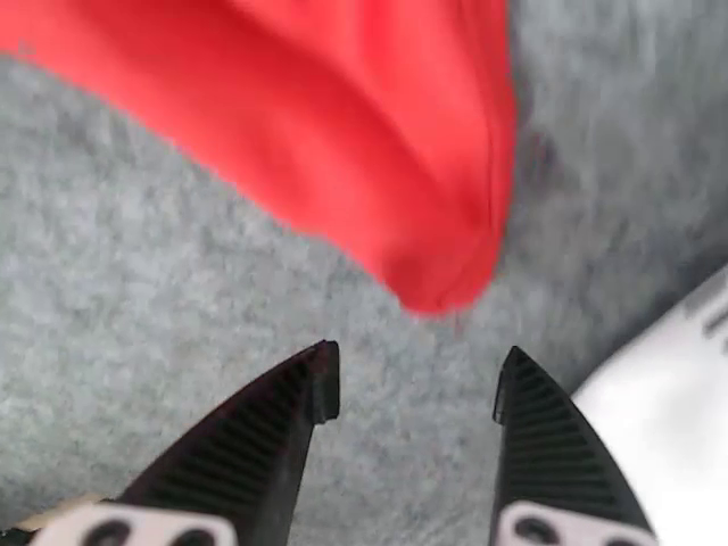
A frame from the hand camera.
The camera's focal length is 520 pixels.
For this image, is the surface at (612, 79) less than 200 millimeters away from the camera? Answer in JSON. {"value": true}
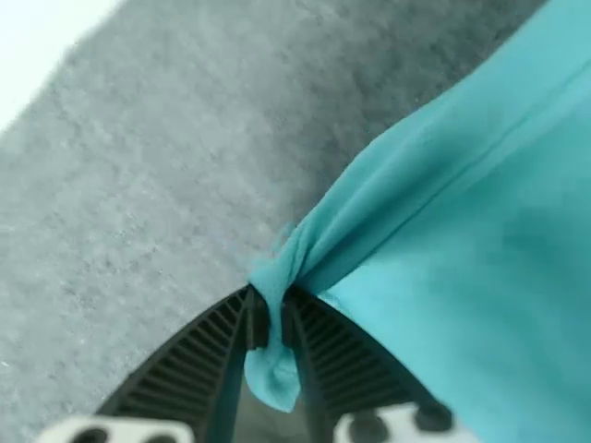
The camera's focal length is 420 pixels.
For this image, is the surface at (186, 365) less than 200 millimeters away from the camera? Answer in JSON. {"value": true}
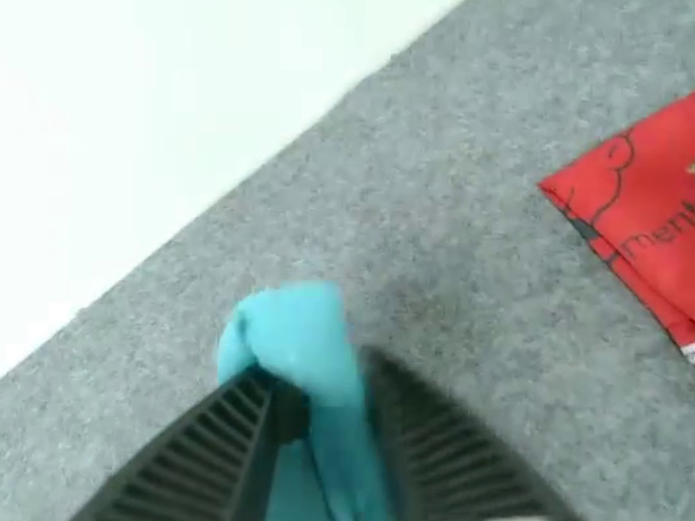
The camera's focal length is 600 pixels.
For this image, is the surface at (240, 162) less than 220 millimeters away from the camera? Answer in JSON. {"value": false}
